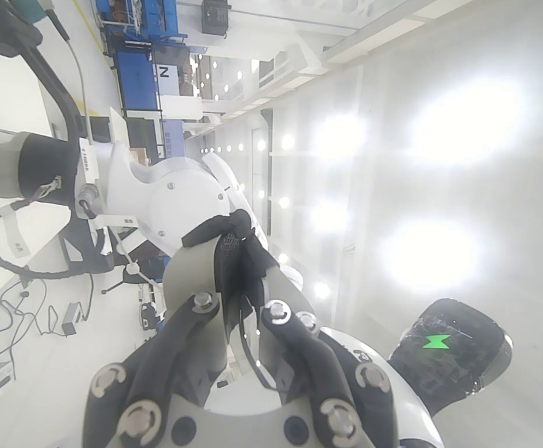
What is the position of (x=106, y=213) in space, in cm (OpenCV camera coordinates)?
(-16.1, -0.9, 24.0)

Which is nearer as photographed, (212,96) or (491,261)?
(491,261)

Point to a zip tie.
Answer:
(245, 342)

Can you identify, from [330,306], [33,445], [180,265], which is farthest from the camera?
[330,306]

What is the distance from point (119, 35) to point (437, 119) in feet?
16.404

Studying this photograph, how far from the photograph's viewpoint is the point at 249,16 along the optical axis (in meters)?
3.922

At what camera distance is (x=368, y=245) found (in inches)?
146.03

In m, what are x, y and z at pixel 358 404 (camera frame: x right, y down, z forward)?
(0.023, 0.050, 0.070)

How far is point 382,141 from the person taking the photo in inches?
130.09

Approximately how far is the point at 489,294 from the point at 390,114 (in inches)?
81.90

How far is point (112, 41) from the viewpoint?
450.8cm

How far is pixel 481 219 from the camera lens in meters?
2.552

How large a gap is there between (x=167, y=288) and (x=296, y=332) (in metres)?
0.058

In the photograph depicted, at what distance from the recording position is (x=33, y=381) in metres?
1.222

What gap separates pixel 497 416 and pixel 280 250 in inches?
167.49

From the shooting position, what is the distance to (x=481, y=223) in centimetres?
254.8

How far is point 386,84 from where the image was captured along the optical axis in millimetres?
3324

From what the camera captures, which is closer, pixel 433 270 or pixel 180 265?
pixel 180 265
